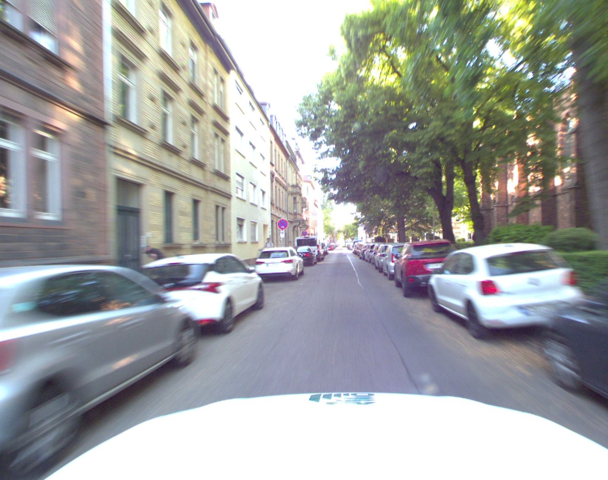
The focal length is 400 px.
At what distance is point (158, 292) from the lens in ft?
16.3

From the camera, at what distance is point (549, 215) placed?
32.1 m

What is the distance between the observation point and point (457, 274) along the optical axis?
7017mm

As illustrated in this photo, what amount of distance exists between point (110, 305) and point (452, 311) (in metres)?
5.88

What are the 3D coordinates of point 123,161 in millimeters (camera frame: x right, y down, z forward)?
(-5220, -2285, 12214)

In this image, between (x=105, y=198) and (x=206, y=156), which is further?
(x=206, y=156)

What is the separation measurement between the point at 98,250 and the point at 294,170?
149ft

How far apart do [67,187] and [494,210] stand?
4591 cm

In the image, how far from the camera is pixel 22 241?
818cm

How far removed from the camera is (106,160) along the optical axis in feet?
36.3

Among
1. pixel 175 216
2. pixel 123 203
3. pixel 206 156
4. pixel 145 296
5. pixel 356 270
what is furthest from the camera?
pixel 356 270

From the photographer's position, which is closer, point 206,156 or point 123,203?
point 123,203

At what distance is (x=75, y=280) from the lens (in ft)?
12.3

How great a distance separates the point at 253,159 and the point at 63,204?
21.6 meters

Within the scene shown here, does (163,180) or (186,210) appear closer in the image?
(163,180)

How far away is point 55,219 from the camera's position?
943 centimetres

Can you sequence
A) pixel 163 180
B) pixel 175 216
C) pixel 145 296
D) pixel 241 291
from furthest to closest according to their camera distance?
pixel 175 216, pixel 163 180, pixel 241 291, pixel 145 296

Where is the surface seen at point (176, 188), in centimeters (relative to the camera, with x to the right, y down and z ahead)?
(-487, -197, 1598)

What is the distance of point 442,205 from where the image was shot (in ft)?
86.0

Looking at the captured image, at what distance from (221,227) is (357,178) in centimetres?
1051

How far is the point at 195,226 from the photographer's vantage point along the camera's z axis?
18.4 metres

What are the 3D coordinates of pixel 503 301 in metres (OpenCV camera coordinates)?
(3.05, 0.92, 5.85)

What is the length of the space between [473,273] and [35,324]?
19.0 feet
